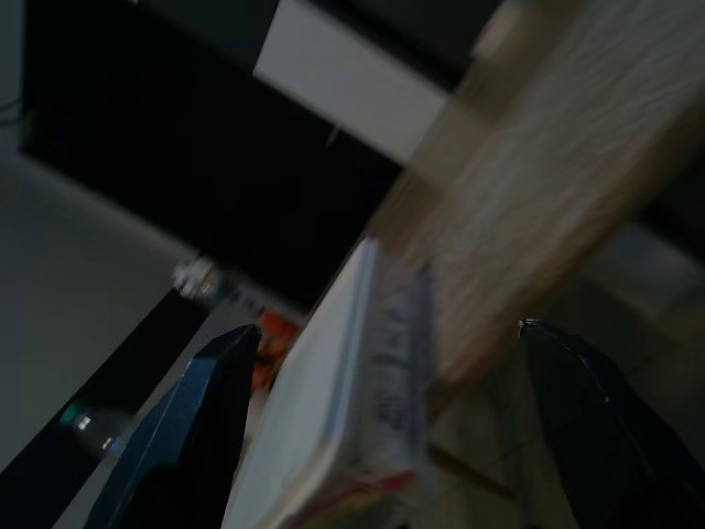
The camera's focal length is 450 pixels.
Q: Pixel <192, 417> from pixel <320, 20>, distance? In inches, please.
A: They're about 36in apart.
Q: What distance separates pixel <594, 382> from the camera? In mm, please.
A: Estimated at 81mm.
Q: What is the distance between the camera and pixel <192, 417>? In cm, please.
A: Approximately 7cm.
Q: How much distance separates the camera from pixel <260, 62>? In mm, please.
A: Roughly 921mm.
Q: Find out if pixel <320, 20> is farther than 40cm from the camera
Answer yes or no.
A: yes
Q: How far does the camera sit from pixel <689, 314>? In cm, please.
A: Pixel <689, 314> sits about 86cm away.
